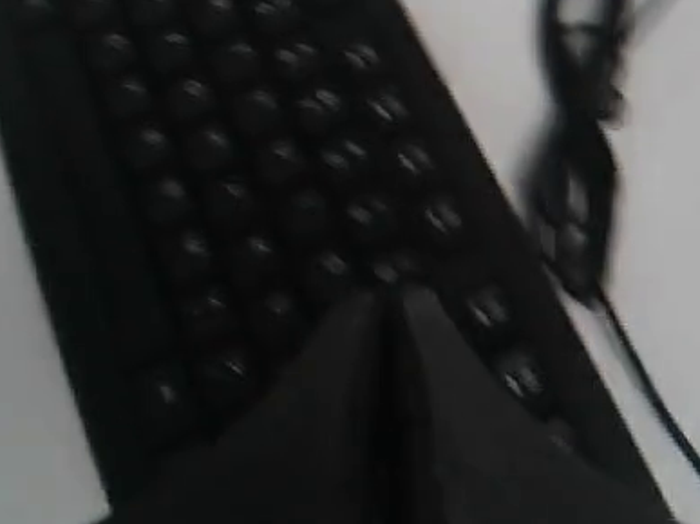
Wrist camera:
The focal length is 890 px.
Measured from the fingertips, the blurred keyboard at [214, 98] is 18.3 centimeters away.
